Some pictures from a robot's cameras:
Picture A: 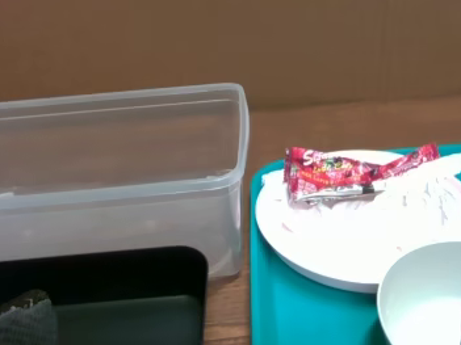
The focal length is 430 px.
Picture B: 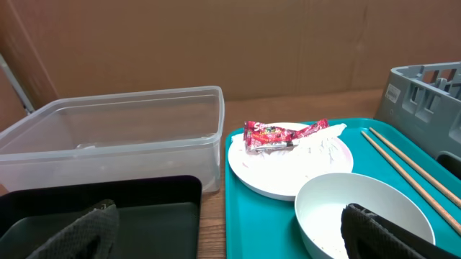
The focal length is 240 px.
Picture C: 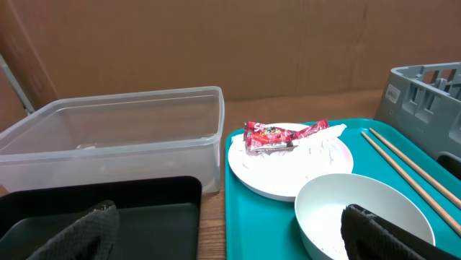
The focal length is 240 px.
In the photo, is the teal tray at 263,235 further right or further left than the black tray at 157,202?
Right.

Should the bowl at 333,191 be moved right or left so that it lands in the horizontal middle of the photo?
Left.

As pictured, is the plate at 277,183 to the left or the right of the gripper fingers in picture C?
Right.

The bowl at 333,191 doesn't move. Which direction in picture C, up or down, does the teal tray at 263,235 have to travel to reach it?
Up.

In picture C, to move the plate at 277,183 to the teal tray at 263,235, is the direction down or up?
Down.

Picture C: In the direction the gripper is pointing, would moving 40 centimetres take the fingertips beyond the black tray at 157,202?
Yes.

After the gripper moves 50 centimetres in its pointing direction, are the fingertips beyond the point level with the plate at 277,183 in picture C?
Yes.

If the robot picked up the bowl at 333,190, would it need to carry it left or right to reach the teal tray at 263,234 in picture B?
Left.

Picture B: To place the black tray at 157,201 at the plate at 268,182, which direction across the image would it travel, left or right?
Right.

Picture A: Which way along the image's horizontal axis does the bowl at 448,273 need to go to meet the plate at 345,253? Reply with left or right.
Left.

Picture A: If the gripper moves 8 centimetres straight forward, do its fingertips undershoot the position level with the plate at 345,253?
Yes.

